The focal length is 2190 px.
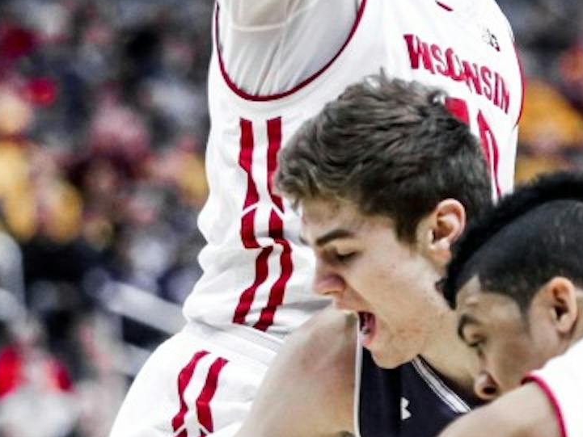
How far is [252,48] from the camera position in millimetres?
4281

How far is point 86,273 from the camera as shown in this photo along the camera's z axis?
13122 mm

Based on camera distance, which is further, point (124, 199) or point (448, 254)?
point (124, 199)

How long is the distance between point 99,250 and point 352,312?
918cm

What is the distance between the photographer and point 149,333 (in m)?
13.2

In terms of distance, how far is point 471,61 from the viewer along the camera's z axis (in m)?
4.46

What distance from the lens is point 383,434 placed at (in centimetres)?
427

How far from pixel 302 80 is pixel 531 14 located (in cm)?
1382

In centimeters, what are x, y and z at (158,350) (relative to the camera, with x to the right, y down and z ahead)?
(-28, 28, 462)

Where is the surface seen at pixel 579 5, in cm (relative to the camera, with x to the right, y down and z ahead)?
(245, -182, 1855)

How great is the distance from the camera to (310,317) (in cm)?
440

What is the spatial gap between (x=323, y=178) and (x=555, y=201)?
540 millimetres

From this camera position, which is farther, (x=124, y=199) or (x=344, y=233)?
(x=124, y=199)

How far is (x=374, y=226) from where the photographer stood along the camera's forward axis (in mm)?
3993

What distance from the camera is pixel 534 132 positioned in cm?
1600

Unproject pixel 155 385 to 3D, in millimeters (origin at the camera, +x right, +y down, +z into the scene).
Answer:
(-278, 343, 4513)

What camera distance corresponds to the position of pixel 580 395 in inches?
127

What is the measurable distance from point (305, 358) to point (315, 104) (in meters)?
0.50

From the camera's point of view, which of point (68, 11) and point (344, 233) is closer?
point (344, 233)

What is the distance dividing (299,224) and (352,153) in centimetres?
40

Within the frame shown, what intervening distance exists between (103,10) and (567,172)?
12.9m
